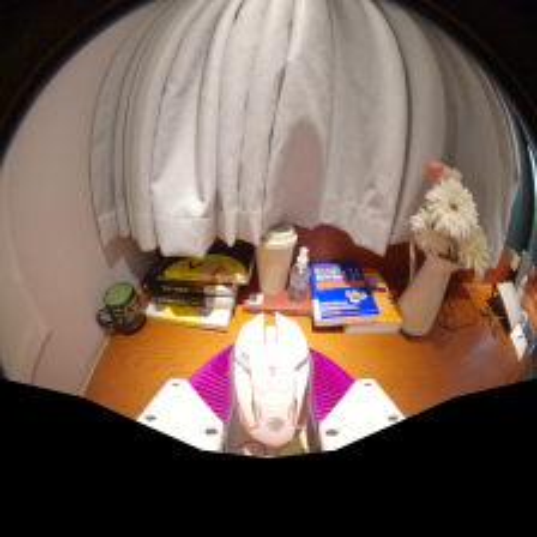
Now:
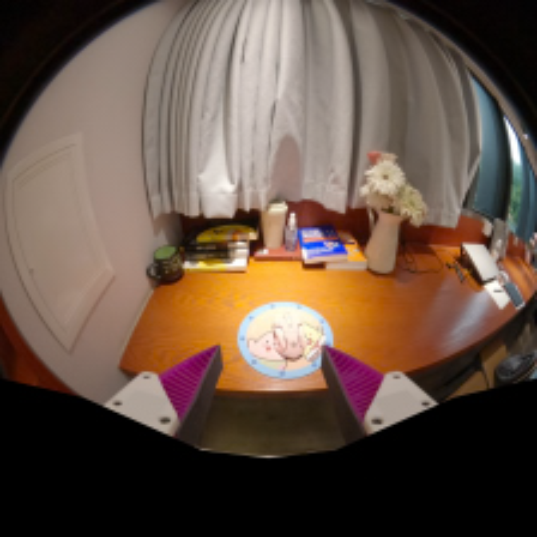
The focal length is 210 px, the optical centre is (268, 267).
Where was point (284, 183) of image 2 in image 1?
[293, 199]
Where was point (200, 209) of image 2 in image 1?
[155, 239]
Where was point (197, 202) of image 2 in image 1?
[151, 228]
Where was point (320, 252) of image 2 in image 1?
[340, 310]
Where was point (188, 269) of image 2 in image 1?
[151, 317]
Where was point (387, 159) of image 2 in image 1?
[452, 177]
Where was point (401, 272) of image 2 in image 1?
[438, 331]
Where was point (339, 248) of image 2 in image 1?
[367, 302]
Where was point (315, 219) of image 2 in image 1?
[334, 252]
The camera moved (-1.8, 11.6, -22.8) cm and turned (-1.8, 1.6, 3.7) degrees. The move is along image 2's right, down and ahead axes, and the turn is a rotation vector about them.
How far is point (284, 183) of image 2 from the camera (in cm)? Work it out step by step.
In image 1: (293, 199)
Lens distortion: too large to triangulate
Depth by eye ≈ 63.1 cm
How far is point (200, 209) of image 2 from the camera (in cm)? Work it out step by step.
In image 1: (155, 239)
Lens distortion: too large to triangulate
Depth by eye ≈ 55.3 cm
